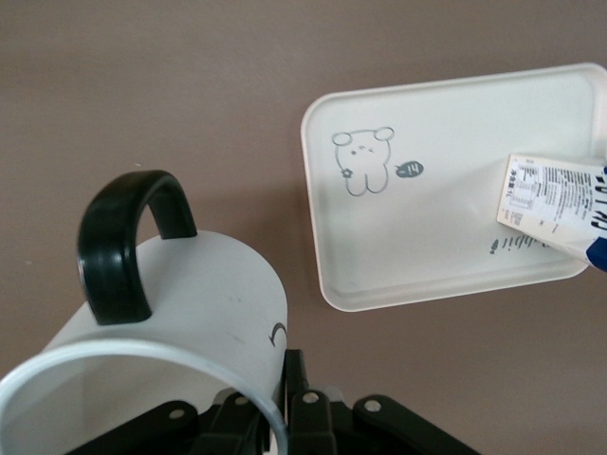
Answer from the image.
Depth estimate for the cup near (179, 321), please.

Around 0.117 meters.

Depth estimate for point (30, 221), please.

Around 0.344 meters.

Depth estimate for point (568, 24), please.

Around 0.340 meters.

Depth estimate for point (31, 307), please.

Around 0.366 meters.

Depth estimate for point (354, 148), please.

Around 0.351 meters.

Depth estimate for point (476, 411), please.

Around 0.451 meters.

